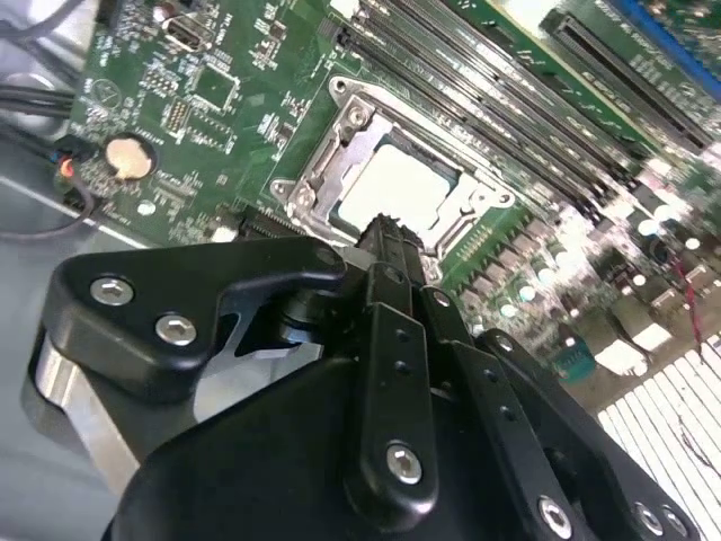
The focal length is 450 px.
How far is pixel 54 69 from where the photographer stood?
203 mm

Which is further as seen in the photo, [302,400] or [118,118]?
[118,118]

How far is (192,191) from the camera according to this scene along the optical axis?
21.9cm

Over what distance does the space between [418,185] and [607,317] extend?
5.24 inches

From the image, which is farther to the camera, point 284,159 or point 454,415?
point 284,159

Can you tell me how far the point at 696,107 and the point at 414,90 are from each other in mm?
123

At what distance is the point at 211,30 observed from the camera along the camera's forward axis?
179 mm

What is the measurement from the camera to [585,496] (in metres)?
0.08

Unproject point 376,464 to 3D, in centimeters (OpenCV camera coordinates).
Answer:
(0.3, 2.7, 6.1)

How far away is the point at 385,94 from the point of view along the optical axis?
7.47 inches

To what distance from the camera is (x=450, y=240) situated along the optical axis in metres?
0.23

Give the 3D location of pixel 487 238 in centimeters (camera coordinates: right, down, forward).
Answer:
(6.6, -1.5, 23.0)

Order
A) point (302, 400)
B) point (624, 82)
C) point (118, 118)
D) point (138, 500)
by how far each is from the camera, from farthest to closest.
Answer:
point (118, 118)
point (624, 82)
point (302, 400)
point (138, 500)

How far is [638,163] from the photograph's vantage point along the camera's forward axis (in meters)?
0.20

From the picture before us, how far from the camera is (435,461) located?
0.07 m

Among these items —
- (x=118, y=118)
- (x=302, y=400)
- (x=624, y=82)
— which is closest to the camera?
(x=302, y=400)

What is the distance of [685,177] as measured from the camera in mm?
209

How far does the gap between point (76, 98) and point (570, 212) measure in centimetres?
23.7

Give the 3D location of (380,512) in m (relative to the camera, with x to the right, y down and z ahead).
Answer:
(0.003, 0.032, 0.058)

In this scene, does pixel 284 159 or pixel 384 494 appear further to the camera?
pixel 284 159

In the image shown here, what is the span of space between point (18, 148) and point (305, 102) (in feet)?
0.50

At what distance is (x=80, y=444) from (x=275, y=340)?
0.04 meters

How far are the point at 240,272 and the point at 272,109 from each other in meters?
0.13
